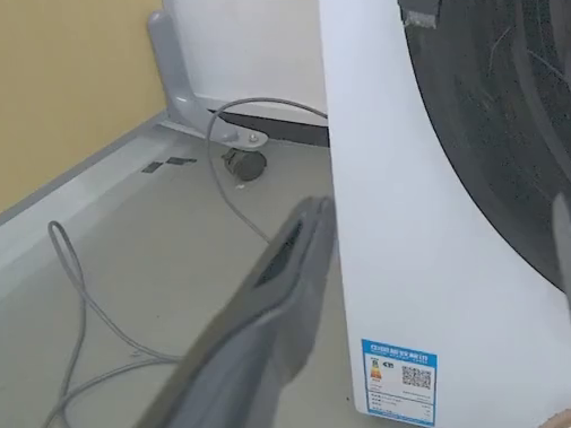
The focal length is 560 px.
<question>Give the depth of point (85, 302) relative to the camera.</question>
<answer>82.8 cm</answer>
<question>which is deeper point (215, 276) or point (244, 64)</question>
<answer>Point (244, 64)</answer>
<question>Between point (85, 302) and point (123, 1), what's the distance?</question>
<answer>45.5 cm</answer>
<question>What is the direct line distance between point (215, 276) and point (247, 204)?</question>
<answer>16.8 cm</answer>
<question>Report the depth value at point (247, 204).</question>
<answer>95.5 cm</answer>
<question>Let me know the depth of point (344, 368).</question>
<answer>64.8 cm</answer>
<question>Point (231, 249) to point (344, 368), how far?</question>
<answer>28.9 cm</answer>
<question>Please report the distance between the lens and point (231, 249).</question>
<answer>86.7 cm</answer>
